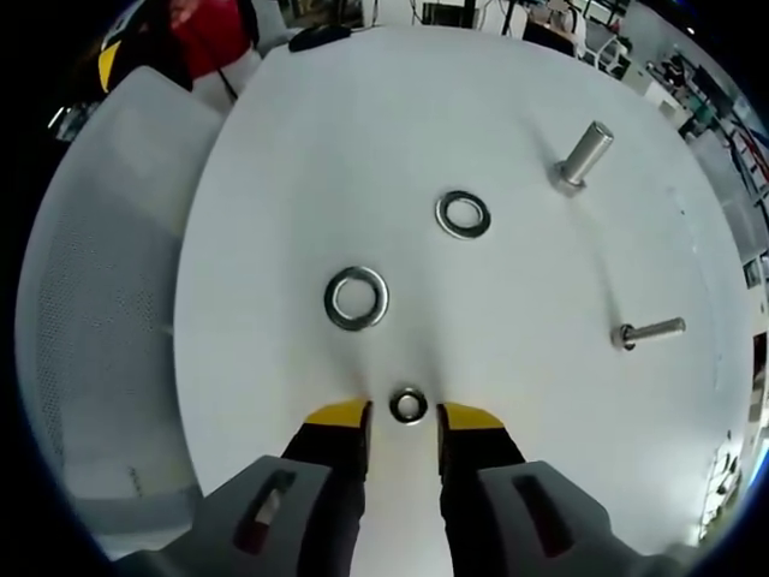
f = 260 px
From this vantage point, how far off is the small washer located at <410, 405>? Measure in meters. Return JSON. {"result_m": 0.118}
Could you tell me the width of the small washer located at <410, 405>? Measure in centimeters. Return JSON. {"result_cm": 1.9}
